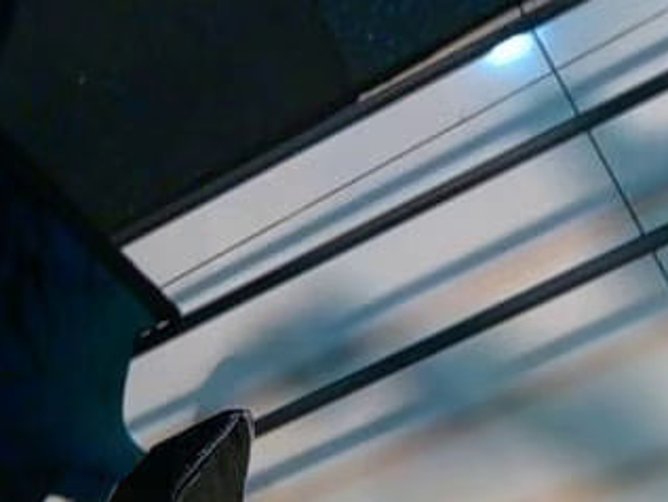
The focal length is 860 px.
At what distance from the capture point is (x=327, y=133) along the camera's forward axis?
85.3cm

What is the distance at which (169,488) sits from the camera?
3.52 inches

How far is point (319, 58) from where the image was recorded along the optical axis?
41.25 inches

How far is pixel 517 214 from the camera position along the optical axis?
746mm

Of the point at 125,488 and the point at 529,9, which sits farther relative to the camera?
the point at 529,9

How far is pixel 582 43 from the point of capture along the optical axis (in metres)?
0.777

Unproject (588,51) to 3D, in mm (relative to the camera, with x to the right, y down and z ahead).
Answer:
(228, -179, 771)

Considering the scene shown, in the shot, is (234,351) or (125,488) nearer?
(125,488)

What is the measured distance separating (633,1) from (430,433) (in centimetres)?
42.7

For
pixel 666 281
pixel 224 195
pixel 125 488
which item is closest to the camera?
pixel 125 488

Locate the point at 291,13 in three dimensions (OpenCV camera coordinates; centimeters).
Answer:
(-5.0, -28.8, 109.4)

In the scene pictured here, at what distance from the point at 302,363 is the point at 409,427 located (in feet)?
0.392

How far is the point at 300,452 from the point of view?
74.8 cm

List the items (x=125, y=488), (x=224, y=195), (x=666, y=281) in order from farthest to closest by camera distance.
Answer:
(x=224, y=195) → (x=666, y=281) → (x=125, y=488)

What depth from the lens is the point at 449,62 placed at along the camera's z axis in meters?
0.825

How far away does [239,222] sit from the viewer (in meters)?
0.851

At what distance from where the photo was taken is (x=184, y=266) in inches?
33.88

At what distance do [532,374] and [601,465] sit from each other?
0.093 m

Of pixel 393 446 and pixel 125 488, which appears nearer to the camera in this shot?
pixel 125 488

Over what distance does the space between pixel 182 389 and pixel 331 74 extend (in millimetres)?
420

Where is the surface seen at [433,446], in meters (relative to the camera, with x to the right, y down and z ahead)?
(0.081, 0.162, 0.702)

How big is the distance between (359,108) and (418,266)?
0.177 metres

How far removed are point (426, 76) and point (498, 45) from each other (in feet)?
0.244
